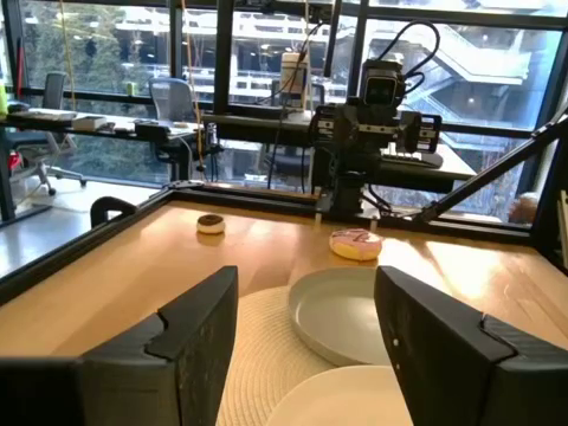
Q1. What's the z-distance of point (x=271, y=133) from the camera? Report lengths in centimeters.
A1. 117 cm

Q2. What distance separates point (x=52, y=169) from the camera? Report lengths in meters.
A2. 4.34 m

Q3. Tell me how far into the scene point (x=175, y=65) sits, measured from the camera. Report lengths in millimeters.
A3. 3583 mm

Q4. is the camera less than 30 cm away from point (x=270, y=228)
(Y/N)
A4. N

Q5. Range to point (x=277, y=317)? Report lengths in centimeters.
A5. 43 cm

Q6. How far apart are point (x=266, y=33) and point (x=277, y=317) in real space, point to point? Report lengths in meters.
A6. 2.87 m

